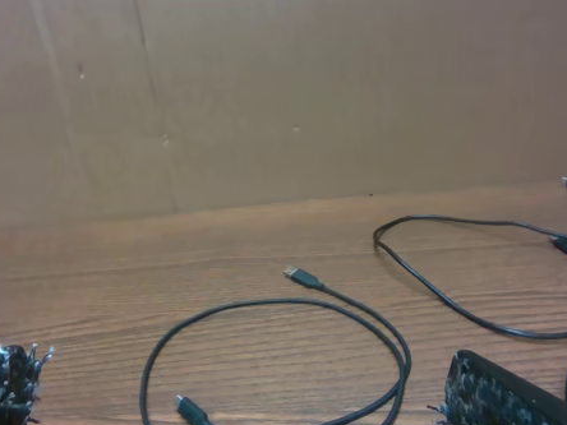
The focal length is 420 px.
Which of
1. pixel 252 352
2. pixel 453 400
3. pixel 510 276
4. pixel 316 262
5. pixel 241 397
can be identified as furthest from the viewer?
pixel 316 262

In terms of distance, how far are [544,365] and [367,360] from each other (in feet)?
0.416

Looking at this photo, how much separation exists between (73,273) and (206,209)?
0.717 feet

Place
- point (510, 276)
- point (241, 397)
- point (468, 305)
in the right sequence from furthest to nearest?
point (510, 276), point (468, 305), point (241, 397)

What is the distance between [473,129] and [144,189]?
0.484 meters

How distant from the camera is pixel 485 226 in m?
0.513

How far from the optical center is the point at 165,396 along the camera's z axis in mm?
317

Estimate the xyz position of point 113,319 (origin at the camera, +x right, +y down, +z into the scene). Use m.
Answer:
(-0.175, 0.110, 0.408)

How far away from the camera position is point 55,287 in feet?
1.551

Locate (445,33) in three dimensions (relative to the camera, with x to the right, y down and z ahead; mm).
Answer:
(204, -227, 546)

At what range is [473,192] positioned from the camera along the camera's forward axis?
1.987 ft

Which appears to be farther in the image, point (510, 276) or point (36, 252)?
point (36, 252)

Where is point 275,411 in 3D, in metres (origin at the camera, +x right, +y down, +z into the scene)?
(-0.006, 0.145, 0.299)

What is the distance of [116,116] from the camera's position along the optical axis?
0.585 metres

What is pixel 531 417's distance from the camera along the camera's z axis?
72mm

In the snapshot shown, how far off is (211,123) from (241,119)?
4.5 cm

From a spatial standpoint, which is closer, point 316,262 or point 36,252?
point 316,262

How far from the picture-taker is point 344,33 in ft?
1.787

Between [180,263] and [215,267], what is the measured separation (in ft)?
0.153

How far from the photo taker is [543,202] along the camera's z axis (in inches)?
21.95

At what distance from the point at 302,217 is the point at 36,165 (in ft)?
1.373

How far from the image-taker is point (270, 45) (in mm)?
550

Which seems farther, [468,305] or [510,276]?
[510,276]
